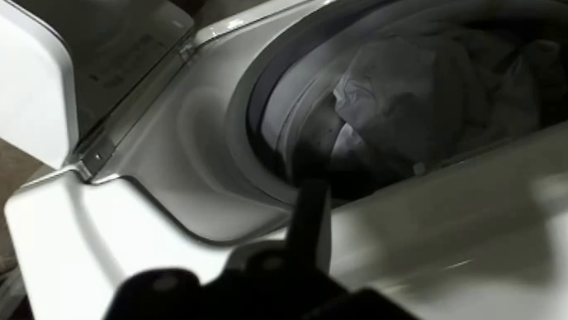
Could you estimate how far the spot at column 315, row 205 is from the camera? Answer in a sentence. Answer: The distance between the lens and the spot at column 315, row 205 is 14 centimetres.
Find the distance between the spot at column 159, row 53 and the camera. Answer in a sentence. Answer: Judging by eye, the spot at column 159, row 53 is 71 centimetres from the camera.
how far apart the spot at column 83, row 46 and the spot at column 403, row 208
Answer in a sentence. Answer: The real-world distance between the spot at column 83, row 46 and the spot at column 403, row 208 is approximately 33 centimetres.
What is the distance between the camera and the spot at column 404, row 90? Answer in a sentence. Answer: The spot at column 404, row 90 is at a depth of 80 centimetres.
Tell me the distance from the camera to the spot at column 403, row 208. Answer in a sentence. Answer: The photo places the spot at column 403, row 208 at a depth of 41 centimetres.
